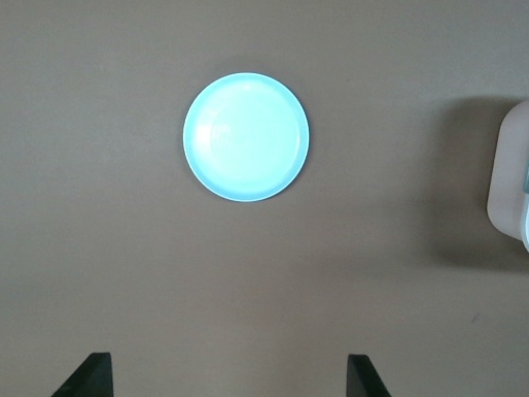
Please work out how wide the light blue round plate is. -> Roughly 18.4 cm.
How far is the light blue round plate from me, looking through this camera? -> It's about 59.7 cm away.
